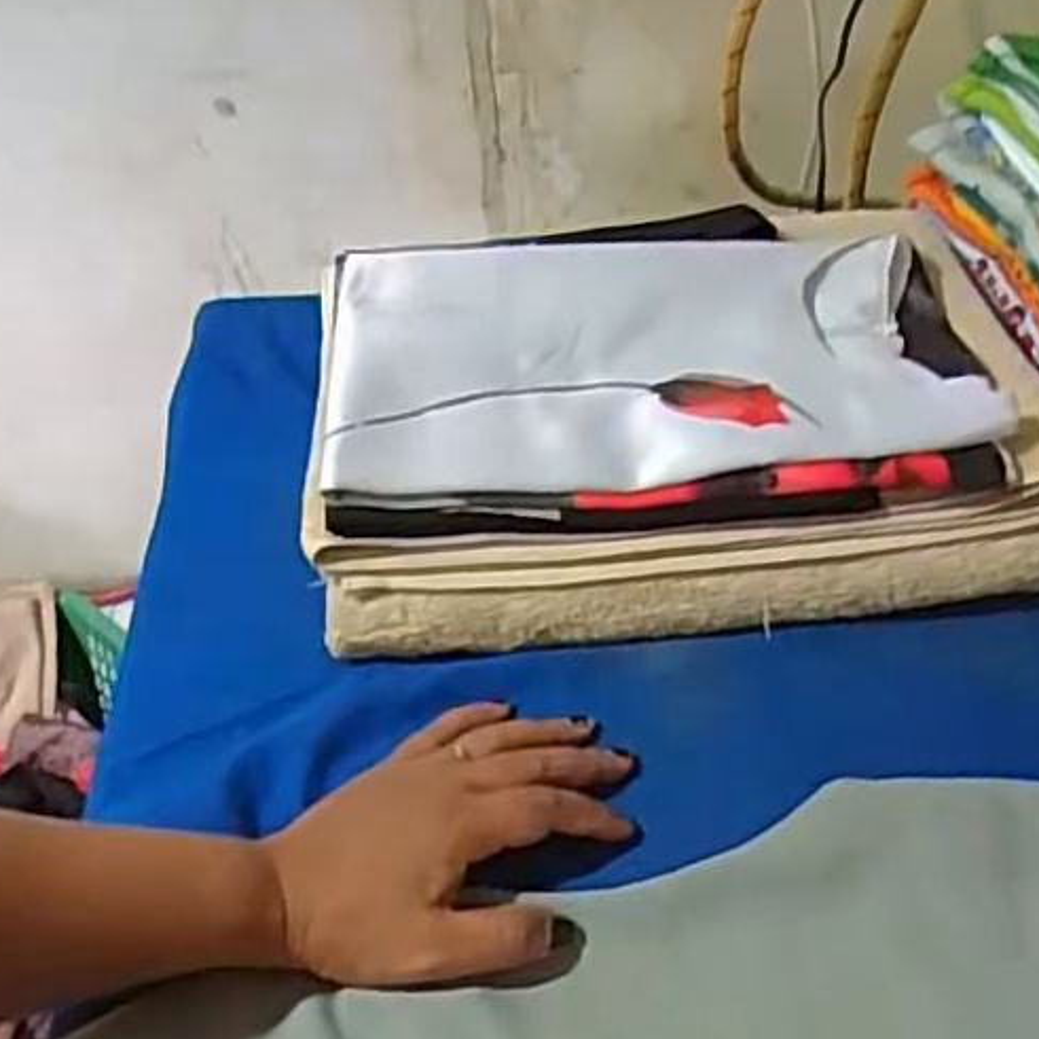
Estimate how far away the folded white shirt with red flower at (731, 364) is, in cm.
64.4
